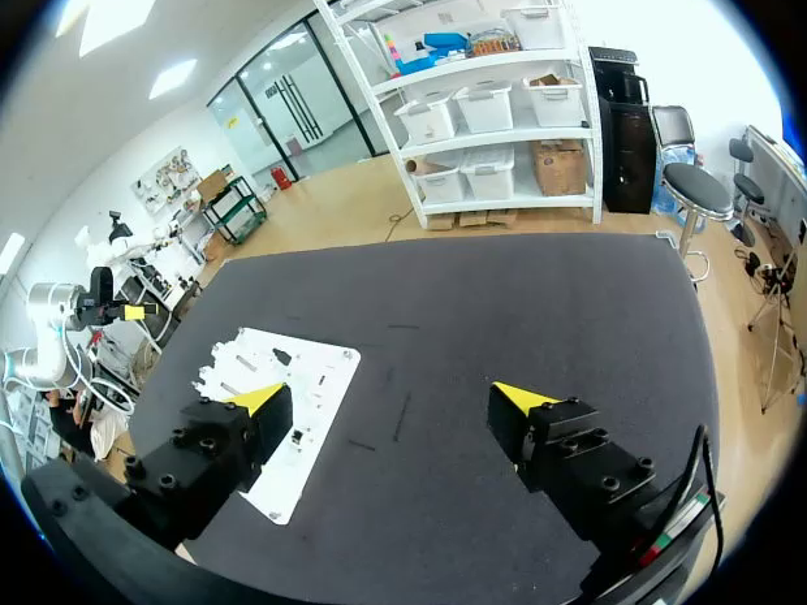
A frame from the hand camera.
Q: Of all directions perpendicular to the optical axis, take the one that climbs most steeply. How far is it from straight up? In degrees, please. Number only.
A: 45
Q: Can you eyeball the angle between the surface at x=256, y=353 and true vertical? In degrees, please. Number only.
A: 85
